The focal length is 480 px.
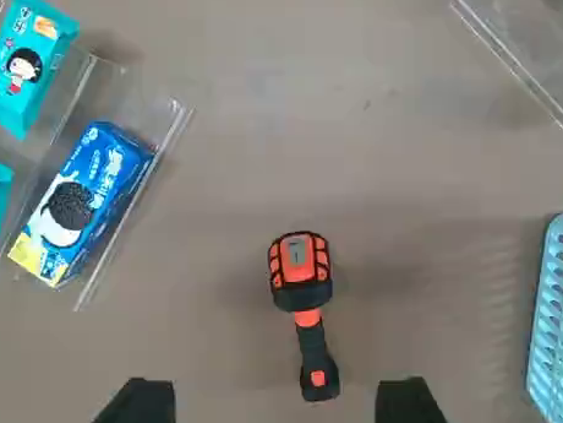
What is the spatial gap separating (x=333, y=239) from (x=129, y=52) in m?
0.324

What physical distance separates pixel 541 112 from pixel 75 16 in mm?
552

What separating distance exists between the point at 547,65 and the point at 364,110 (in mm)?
220

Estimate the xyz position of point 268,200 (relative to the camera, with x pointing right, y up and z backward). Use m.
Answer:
(-0.015, 0.013, -0.584)

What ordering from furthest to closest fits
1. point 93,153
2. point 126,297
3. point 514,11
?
point 126,297 > point 514,11 > point 93,153

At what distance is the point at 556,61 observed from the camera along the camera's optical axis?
1.776ft

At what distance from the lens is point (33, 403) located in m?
0.646

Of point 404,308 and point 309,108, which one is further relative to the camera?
point 404,308

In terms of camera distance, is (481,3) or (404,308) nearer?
(481,3)

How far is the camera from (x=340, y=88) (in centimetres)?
55.8

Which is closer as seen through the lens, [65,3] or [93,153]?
[93,153]

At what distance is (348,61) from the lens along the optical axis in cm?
55.2

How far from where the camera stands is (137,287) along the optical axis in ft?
2.004

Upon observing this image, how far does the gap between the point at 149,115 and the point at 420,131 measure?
12.60 inches

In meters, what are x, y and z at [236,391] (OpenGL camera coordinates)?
(-0.060, -0.244, -0.632)

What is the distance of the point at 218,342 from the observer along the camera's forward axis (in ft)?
2.035

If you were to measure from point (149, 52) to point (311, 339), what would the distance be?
378 mm

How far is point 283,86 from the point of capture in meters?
0.560

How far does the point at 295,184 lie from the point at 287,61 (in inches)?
5.58

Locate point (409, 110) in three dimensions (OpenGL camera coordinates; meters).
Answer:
(0.151, 0.118, -0.558)

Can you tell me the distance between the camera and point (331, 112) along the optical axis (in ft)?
1.846

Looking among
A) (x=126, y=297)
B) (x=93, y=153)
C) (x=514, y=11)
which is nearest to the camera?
(x=93, y=153)

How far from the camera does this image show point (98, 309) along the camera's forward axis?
619 millimetres
